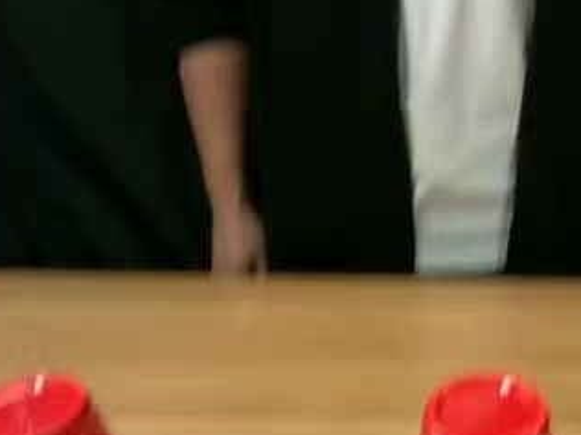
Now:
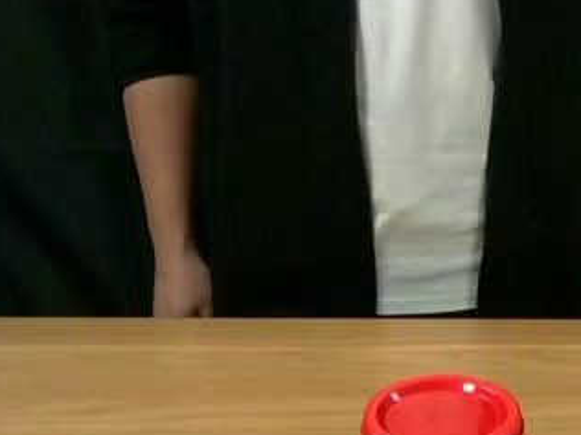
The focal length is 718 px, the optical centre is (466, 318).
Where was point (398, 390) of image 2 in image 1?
[449, 387]
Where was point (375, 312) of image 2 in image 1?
[415, 267]
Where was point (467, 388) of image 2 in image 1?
[504, 388]
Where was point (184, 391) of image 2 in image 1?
[253, 353]
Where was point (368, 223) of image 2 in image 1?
[409, 190]
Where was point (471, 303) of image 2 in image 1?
[502, 265]
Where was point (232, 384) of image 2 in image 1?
[294, 346]
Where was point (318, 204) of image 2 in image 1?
[364, 177]
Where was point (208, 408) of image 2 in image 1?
[275, 369]
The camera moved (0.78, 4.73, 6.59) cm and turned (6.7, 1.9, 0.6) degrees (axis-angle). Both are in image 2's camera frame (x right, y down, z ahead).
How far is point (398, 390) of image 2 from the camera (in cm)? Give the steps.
In image 1: (449, 387)
Lens distortion: small
Corrected for the turn = (449, 387) rotated by (-6.7, -1.9, -0.6) degrees = (426, 474)
Shift in y = 474 − 390 = 84 px
Pixels from centre = 474 − 318 = 156 px
Depth = (focal length × move down − pixels from centre × move ahead) ÷ shift = (718 × 4.73 − 156 × 6.59) ÷ 84 = (3396.14 − 1028.04) ÷ 84 = 2368.1 ÷ 84 = 28.2 cm
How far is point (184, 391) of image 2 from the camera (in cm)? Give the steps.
In image 1: (253, 353)
Lens distortion: small
Corrected for the turn = (253, 353) rotated by (-6.7, -1.9, -0.6) degrees = (225, 441)
Shift in y = 441 − 391 = 50 px
Pixels from centre = 441 − 318 = 123 px
Depth = (focal length × move down − pixels from centre × move ahead) ÷ shift = (718 × 4.73 − 123 × 6.59) ÷ 50 = (3396.14 − 810.57) ÷ 50 = 2585.57 ÷ 50 = 51.7 cm
